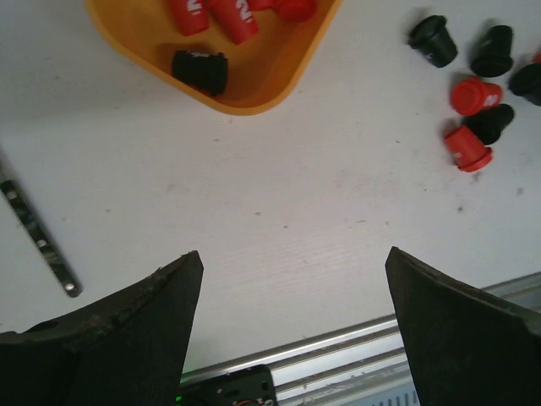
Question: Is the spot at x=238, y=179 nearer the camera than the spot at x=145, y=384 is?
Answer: No

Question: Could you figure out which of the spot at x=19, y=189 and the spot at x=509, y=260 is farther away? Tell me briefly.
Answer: It's the spot at x=509, y=260.

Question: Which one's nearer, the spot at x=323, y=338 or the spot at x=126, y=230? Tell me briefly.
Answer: The spot at x=126, y=230 sits closer.

